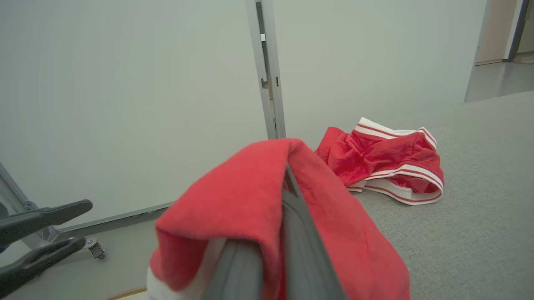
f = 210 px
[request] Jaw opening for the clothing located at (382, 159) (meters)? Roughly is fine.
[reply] approximately 0.10 meters
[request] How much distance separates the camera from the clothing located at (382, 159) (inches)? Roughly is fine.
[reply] approximately 12 inches
